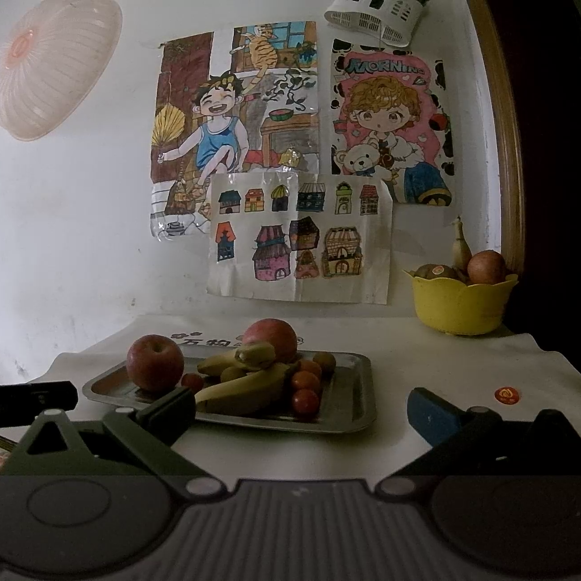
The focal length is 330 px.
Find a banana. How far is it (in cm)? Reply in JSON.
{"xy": [242, 396], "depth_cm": 28.4}
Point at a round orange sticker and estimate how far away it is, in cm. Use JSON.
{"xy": [507, 396], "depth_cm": 29.2}
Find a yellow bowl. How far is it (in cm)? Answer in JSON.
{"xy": [453, 307], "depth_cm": 48.3}
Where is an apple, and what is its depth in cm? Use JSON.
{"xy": [155, 359], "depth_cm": 31.8}
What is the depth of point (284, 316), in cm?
67.7
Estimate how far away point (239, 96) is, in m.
0.600
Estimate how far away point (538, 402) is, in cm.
27.0
